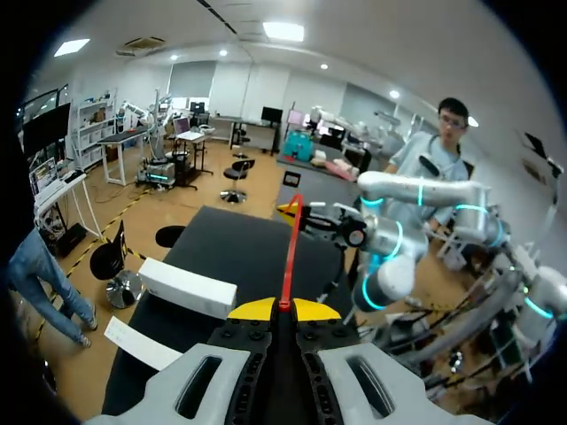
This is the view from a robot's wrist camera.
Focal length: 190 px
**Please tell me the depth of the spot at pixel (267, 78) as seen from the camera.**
around 149.7 inches

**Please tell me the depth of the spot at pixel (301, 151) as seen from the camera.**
around 73.6 inches

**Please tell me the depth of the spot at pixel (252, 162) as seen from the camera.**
around 83.7 inches

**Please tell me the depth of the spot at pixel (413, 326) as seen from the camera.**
around 38.2 inches

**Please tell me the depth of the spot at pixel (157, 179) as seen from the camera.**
around 84.7 inches

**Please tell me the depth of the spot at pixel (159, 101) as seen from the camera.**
around 76.7 inches

